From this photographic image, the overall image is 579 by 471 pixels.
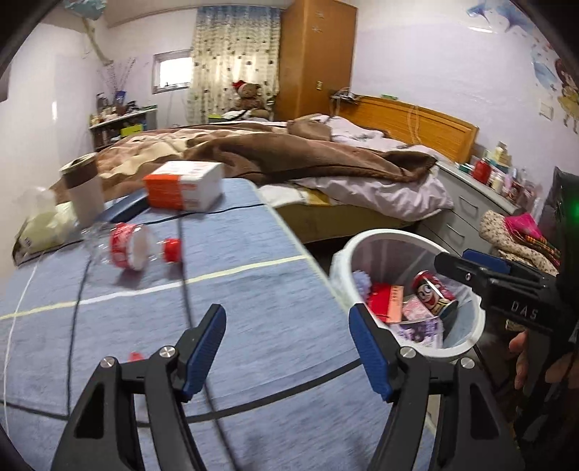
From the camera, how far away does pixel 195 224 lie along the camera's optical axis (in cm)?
33.5

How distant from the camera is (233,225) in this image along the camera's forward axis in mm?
339

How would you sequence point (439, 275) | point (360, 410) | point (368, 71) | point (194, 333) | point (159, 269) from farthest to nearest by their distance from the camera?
point (368, 71)
point (439, 275)
point (159, 269)
point (360, 410)
point (194, 333)

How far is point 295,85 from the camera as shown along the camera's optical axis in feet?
5.556

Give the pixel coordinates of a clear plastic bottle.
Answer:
[133, 246]

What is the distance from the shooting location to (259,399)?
0.152 m

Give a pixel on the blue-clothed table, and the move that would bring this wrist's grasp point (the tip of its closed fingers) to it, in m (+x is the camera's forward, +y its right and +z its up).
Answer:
[253,290], offset (0.114, -0.037, -0.010)

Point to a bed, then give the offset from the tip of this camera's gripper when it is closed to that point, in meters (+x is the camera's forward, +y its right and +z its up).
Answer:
[325,159], offset (0.564, 0.131, 0.336)

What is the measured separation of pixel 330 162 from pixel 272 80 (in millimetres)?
2180

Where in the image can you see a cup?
[83,191]

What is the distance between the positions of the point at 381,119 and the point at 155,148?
5.041ft

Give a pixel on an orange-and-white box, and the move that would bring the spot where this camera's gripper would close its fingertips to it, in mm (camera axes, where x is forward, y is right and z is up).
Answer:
(184, 184), offset (203, -170, 143)

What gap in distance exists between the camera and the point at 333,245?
103.5 cm

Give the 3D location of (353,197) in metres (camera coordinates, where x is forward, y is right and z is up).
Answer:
(0.721, 0.227, 0.177)

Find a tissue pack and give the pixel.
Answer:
(43, 225)

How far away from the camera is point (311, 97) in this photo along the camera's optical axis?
67.91 inches

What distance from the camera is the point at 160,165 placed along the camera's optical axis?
579 mm

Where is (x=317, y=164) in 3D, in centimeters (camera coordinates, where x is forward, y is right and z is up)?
(69.7, 10.1, 28.2)

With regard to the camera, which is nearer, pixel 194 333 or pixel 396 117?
pixel 194 333

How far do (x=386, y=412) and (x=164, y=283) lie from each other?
10.70 inches

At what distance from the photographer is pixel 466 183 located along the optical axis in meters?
0.625

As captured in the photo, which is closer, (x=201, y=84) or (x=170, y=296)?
(x=170, y=296)

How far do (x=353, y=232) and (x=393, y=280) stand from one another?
444mm
